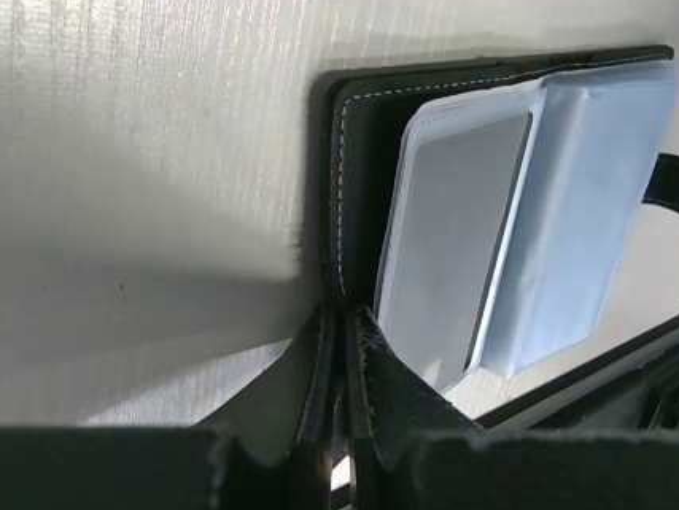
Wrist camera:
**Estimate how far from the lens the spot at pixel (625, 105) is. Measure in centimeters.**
It's roughly 18.2 cm from the lens.

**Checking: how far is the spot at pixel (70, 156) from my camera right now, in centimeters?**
9.4 cm from the camera.

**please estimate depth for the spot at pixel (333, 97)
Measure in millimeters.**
Its depth is about 120 mm.

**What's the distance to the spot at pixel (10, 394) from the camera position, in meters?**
0.104 m or so.

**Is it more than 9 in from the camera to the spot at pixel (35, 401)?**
no

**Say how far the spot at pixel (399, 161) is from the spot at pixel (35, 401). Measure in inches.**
About 3.3 in, straight-line.

